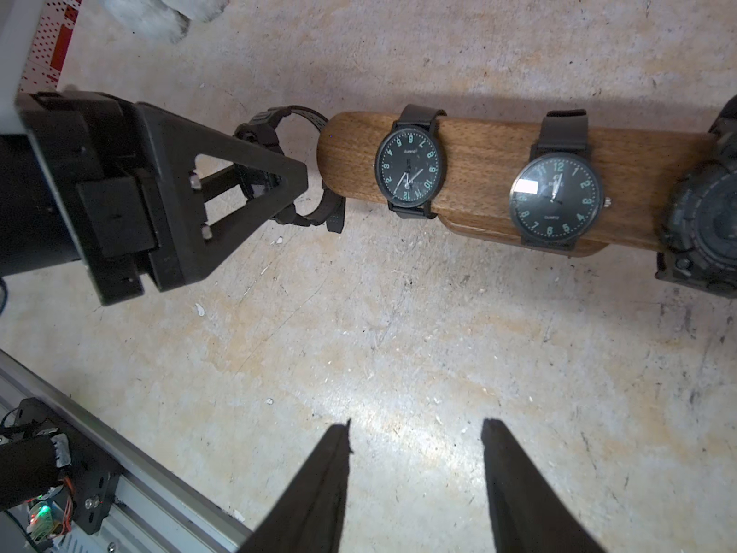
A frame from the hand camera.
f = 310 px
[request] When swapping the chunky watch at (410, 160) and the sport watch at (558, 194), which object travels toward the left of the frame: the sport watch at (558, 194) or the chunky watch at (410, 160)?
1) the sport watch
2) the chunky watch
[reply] 1
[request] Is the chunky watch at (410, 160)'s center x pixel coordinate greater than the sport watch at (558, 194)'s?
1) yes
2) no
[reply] 2
